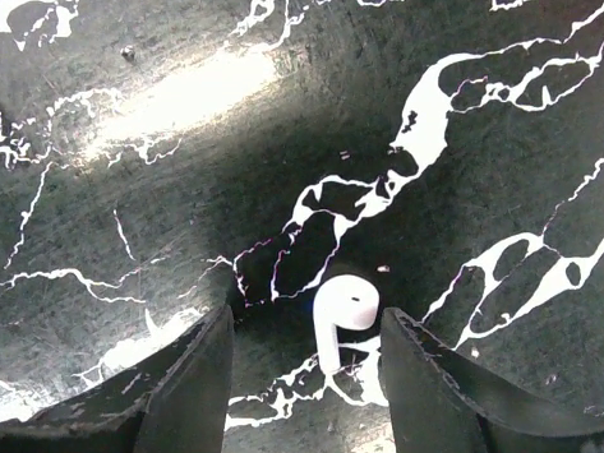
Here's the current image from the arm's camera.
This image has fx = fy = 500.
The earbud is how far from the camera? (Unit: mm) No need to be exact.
Somewhere near 148mm.
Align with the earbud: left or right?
That's right.
